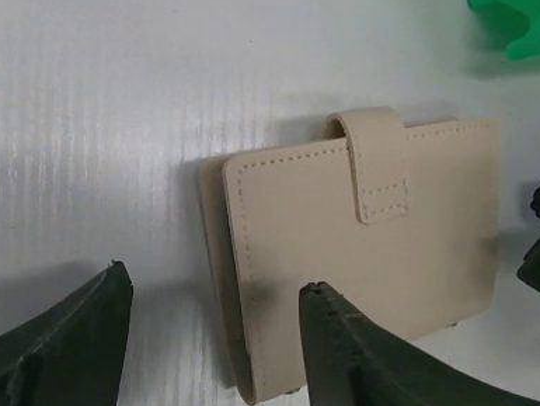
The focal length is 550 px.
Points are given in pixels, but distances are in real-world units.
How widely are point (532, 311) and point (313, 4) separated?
164mm

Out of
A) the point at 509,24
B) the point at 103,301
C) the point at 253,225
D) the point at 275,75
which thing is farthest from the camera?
the point at 509,24

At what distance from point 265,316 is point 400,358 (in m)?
0.072

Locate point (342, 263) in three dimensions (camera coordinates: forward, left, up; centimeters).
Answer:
(17.1, -2.2, -1.9)

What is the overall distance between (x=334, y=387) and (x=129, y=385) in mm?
78

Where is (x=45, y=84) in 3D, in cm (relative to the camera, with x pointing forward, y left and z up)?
(14.6, 6.1, 3.2)

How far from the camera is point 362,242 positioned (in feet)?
0.570

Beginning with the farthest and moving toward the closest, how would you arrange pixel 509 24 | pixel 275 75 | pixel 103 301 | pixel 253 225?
pixel 509 24 > pixel 275 75 > pixel 253 225 > pixel 103 301

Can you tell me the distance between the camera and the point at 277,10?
18.1 cm

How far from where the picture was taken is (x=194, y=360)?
0.550ft

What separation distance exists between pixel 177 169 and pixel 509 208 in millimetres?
150

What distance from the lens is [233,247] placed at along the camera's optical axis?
0.156m

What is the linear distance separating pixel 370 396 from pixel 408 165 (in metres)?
0.114

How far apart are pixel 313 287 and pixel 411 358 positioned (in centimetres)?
4.8

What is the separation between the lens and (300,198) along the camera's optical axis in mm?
162

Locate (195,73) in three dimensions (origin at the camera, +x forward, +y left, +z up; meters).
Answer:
(0.167, 0.023, 0.039)

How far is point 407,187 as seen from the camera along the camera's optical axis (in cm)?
18.1

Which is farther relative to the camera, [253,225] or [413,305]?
[413,305]

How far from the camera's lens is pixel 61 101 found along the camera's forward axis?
0.148 meters

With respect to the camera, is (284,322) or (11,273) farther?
(284,322)

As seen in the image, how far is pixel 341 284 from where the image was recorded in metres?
0.172

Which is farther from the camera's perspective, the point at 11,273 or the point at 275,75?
the point at 275,75

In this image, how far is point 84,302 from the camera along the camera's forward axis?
121 mm
